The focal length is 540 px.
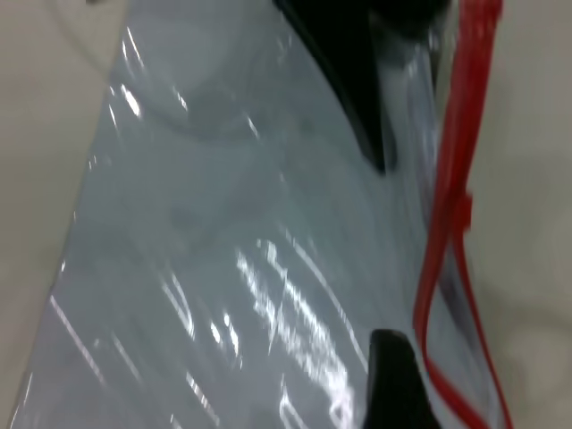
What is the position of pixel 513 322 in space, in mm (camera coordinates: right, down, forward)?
(111, 49, 261)

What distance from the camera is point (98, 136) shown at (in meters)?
0.287

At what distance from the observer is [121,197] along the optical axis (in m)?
0.280

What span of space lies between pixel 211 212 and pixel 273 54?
0.091 meters

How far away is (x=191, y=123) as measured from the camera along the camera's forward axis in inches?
11.23

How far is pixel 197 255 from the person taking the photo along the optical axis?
272mm

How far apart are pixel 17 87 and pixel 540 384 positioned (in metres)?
0.304

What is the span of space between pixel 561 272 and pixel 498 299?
34 millimetres

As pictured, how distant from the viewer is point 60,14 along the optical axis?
11.85 inches

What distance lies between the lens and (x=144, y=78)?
29.2cm

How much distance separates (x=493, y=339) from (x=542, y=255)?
48 millimetres

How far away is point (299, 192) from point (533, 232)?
0.116 m

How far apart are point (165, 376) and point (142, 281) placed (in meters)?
0.047

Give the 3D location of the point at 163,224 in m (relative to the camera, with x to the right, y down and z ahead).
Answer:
(-0.060, 0.003, 0.276)

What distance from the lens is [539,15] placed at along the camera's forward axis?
0.949ft

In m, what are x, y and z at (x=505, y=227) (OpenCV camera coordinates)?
(0.110, 0.004, 0.270)

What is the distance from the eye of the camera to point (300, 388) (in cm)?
25.8

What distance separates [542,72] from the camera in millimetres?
284
